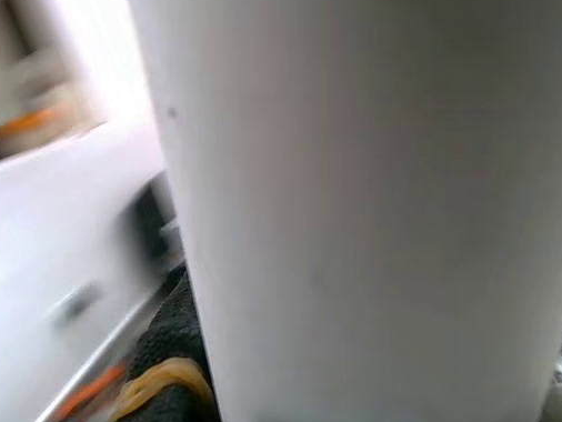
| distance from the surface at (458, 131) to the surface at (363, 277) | 2 cm |
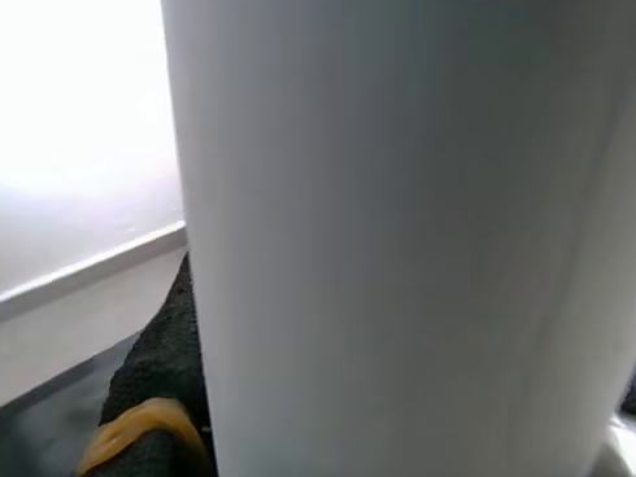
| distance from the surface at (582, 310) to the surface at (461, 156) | 2 cm |
